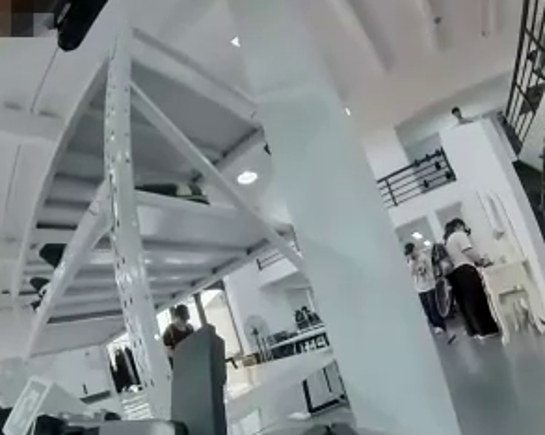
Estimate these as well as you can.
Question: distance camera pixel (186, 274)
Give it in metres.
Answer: Approximately 1.11 m.

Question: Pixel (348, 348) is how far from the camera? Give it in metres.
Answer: About 0.62 m from the camera.

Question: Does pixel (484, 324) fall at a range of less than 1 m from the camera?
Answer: no

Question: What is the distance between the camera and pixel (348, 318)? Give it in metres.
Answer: Approximately 0.64 m.

